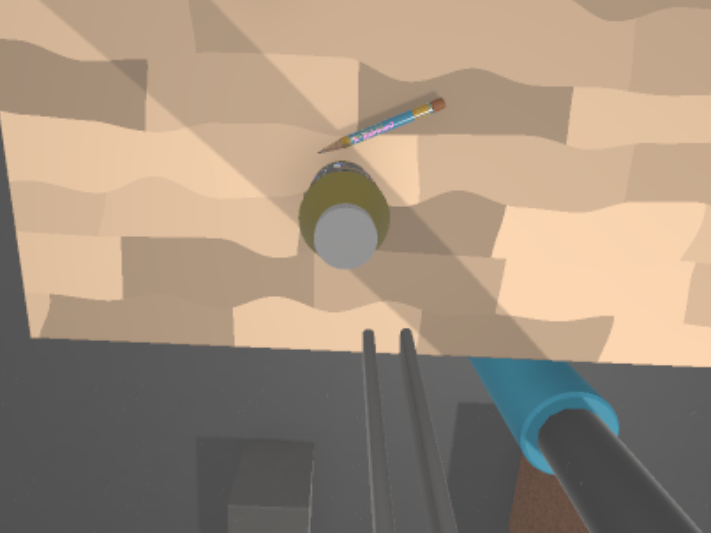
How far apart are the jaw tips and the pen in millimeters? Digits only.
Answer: 246
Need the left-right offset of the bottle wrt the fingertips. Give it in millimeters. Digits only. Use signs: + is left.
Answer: +10
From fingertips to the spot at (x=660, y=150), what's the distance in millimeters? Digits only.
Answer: 352
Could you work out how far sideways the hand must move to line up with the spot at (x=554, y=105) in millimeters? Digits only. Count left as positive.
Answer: -156
